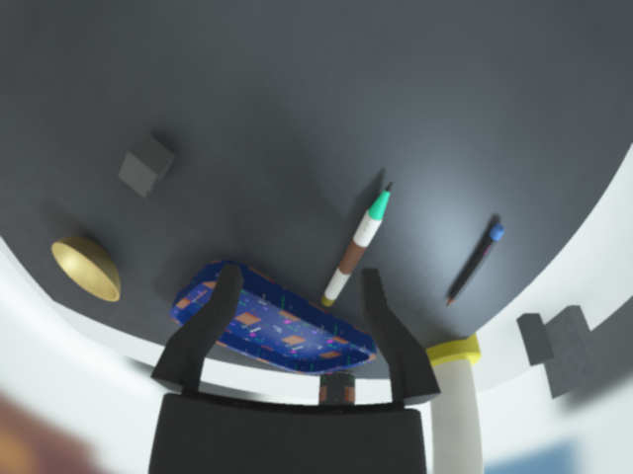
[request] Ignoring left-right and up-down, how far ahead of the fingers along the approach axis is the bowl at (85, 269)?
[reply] 17 millimeters.
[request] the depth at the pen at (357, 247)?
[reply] 139 millimeters.
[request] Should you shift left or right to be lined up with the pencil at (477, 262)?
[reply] Right.
